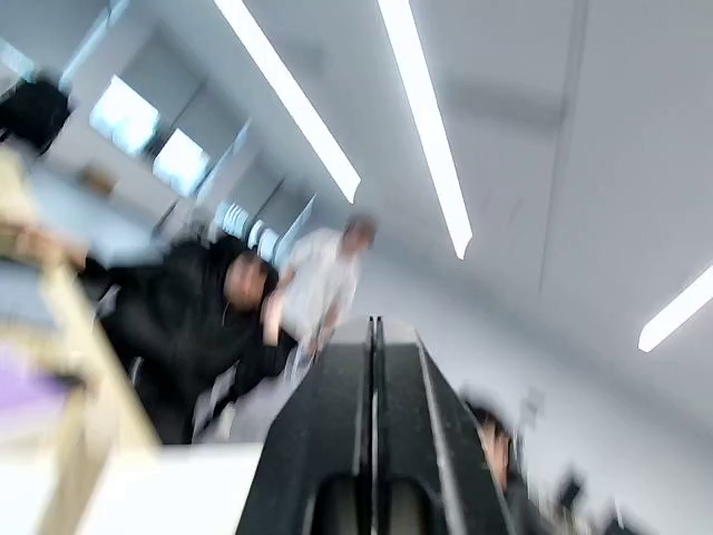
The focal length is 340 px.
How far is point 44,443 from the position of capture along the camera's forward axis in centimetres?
44.0

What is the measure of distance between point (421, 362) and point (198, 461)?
0.654 m

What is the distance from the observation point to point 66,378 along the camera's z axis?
1.835 ft

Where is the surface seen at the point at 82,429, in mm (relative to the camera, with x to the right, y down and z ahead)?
(-425, 202, 502)

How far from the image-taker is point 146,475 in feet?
1.607

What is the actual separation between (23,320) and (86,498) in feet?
1.294

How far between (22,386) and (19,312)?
298mm

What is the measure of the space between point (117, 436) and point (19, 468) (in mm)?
158

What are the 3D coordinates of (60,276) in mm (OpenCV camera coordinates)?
(-758, -42, 831)

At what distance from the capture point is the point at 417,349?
0.240ft

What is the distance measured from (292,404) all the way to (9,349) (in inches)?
23.78

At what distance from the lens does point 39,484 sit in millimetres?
380

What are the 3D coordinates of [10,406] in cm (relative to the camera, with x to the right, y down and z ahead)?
(-41.0, 12.9, 38.0)

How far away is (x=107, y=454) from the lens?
18.86 inches

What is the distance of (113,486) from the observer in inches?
17.39

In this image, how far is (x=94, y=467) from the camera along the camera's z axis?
1.472 ft

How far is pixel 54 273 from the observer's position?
826mm
